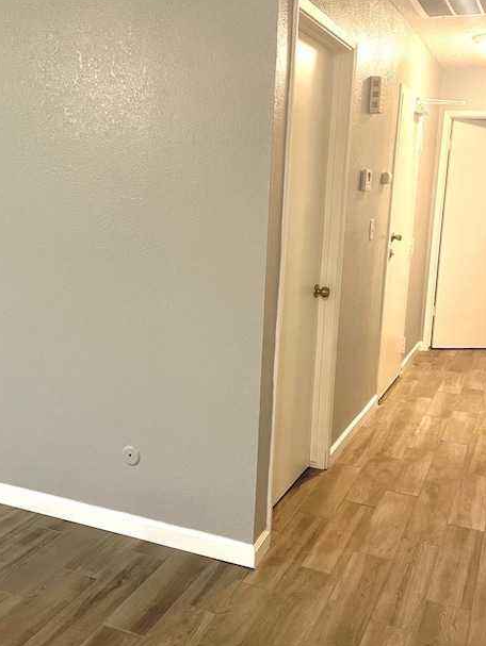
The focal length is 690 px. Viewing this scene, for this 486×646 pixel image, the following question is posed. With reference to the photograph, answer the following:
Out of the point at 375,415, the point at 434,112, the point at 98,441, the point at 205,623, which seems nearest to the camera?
the point at 205,623

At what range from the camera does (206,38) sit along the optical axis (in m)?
2.36

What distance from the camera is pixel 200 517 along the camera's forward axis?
2658mm

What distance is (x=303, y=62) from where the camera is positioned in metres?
2.76

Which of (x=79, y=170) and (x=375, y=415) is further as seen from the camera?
(x=375, y=415)

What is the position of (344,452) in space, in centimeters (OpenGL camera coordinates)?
(55, -70, -374)

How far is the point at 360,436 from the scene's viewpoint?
399 cm

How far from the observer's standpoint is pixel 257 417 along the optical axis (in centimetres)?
251

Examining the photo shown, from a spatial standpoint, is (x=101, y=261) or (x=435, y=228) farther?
(x=435, y=228)

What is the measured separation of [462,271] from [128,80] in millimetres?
4380

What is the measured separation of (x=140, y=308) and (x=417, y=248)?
3.45m

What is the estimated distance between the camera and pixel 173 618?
90.0 inches

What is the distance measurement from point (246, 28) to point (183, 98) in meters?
0.32

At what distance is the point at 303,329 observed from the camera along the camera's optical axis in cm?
316

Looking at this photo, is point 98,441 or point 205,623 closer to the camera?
point 205,623

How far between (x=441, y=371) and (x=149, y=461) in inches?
134

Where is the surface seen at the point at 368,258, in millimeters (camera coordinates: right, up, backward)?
(700, 364, -3835)

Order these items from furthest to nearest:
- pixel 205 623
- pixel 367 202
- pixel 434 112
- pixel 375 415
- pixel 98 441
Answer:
pixel 434 112
pixel 375 415
pixel 367 202
pixel 98 441
pixel 205 623

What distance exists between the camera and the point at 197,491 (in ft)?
8.68

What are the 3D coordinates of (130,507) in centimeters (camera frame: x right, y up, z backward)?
(-45, -74, -278)

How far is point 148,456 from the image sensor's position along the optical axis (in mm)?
2712

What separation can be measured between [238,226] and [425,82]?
3.17 metres

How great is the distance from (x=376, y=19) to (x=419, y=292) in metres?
2.84
